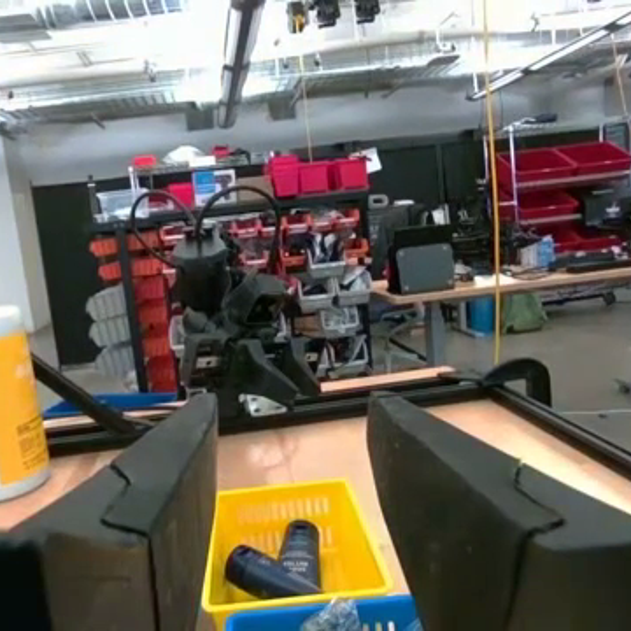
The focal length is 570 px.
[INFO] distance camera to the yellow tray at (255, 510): 46.5 cm.
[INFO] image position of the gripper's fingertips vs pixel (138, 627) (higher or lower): Higher.
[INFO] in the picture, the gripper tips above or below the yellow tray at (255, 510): Above.
